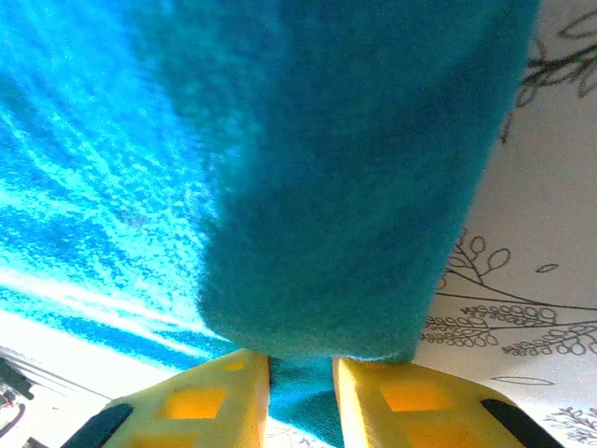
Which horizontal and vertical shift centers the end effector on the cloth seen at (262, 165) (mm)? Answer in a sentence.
To face the cloth head-on, the hand should translate 7 mm left and 56 mm up.
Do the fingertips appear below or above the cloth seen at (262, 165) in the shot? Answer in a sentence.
The fingertips appear below the cloth seen at (262, 165) in the shot.
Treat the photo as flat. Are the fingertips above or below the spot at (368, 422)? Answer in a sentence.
In the photo, the fingertips are above the spot at (368, 422).
